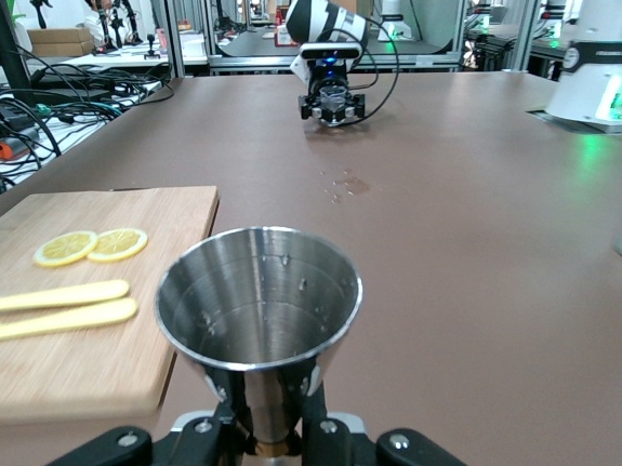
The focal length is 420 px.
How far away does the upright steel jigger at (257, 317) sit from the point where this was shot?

13.1 cm or so.

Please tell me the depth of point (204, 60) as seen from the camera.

Its depth is about 196.4 cm.

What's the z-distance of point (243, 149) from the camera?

Estimated at 72.6 cm.

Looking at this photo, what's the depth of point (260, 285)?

12.8 cm, roughly.

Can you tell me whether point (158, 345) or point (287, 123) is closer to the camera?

That's point (158, 345).

